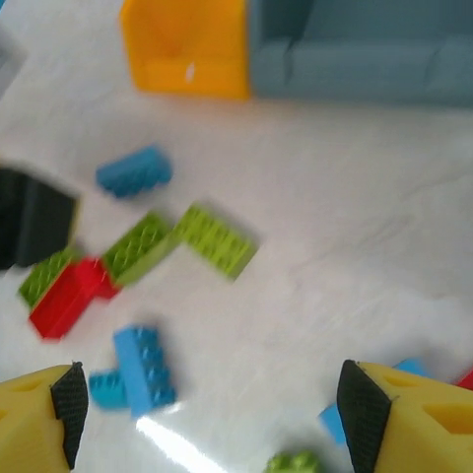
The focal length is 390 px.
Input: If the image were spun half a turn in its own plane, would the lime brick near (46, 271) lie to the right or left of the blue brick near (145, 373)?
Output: Right.
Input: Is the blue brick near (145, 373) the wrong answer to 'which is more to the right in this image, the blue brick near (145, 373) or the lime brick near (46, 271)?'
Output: No.
